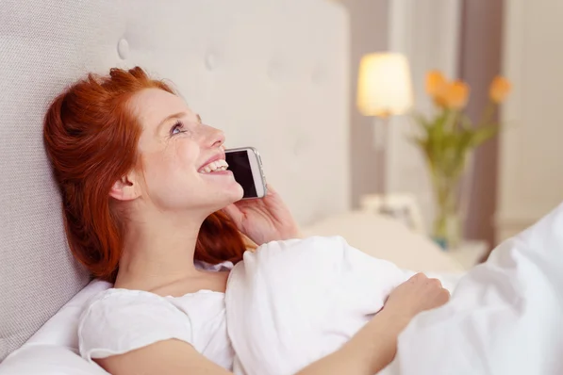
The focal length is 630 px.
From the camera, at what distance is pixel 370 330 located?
30.4 inches

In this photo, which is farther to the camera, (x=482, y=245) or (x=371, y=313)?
(x=482, y=245)

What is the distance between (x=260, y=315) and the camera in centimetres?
76

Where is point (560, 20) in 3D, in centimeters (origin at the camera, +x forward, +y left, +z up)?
(293, -129, 77)

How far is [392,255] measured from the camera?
1388 millimetres

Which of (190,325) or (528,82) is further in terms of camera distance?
(528,82)

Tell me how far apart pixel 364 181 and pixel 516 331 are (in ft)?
7.13

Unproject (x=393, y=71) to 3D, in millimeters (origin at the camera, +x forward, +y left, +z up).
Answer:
(2242, -397, 412)

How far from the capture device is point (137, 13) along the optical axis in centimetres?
103

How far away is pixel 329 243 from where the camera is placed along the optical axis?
2.78 feet

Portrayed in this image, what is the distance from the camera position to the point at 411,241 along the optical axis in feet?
5.12

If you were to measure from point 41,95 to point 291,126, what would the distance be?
819 millimetres

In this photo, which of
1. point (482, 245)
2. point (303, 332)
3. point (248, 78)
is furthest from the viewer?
point (482, 245)

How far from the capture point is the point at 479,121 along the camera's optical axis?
3.26 m

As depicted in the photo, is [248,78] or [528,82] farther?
[528,82]

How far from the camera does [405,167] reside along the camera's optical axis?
2941 millimetres

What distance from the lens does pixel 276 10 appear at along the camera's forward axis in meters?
1.51

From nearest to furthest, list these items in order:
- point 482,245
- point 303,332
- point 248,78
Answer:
point 303,332
point 248,78
point 482,245

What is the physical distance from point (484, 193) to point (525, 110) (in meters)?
0.49

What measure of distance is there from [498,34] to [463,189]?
81 cm

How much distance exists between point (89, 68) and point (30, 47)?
123 millimetres

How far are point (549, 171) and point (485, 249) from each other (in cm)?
58

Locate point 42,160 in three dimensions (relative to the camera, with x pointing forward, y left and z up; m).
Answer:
(0.84, 0.32, 0.04)
